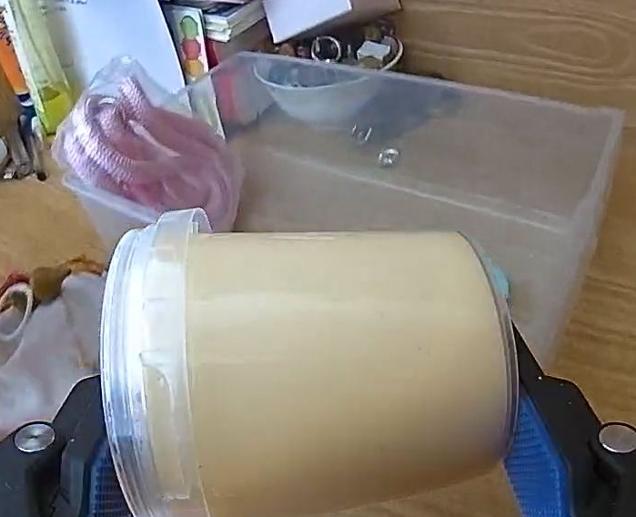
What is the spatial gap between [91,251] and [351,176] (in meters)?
0.18

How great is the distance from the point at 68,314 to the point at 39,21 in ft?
0.93

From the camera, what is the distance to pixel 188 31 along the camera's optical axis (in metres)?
0.37

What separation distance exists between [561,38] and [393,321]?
0.34 m

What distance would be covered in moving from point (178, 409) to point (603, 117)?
0.823 feet

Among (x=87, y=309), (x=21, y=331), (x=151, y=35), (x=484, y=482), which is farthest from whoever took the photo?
(x=151, y=35)

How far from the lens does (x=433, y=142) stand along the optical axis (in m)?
0.33

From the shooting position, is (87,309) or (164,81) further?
(164,81)

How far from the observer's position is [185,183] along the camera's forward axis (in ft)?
1.01

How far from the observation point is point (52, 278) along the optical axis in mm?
261

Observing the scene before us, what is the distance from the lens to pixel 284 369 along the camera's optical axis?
8.9 centimetres

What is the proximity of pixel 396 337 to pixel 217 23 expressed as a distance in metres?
0.33

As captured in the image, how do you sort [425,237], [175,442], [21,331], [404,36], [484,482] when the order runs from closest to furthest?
[175,442], [425,237], [484,482], [21,331], [404,36]

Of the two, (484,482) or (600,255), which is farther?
(600,255)

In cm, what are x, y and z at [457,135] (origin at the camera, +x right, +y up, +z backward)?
(8.0, 7.0, -31.1)

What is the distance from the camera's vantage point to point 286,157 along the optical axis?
39.7cm

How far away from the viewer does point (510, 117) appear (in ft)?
0.93

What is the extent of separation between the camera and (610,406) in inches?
8.74

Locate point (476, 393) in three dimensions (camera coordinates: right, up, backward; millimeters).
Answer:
(27, -24, -94)

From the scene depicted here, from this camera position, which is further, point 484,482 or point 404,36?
point 404,36

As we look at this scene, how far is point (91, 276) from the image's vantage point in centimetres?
28.6

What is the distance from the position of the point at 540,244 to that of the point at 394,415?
23.7 centimetres

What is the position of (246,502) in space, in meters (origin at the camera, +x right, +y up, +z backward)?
(-0.012, -0.042, -0.089)
